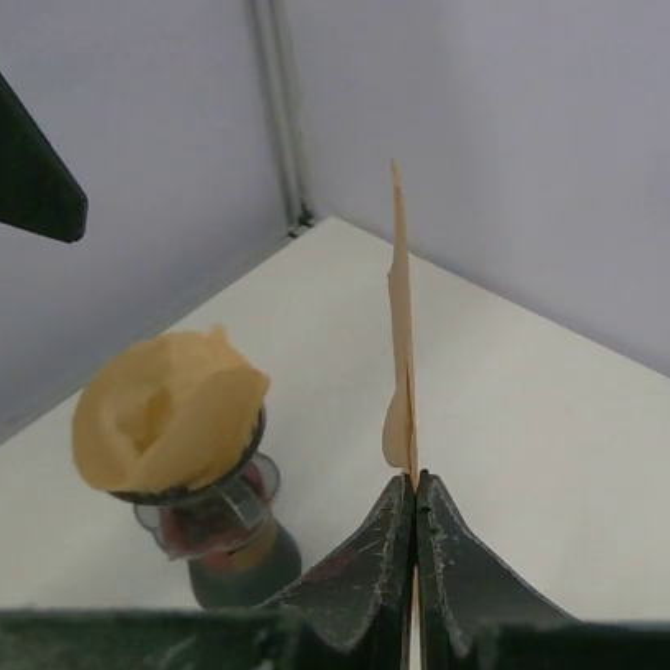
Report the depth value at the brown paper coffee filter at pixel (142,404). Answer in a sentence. The range from the camera to the brown paper coffee filter at pixel (142,404) is 0.397 m.
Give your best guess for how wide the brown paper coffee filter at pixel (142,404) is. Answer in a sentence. The width across the brown paper coffee filter at pixel (142,404) works out to 0.105 m.
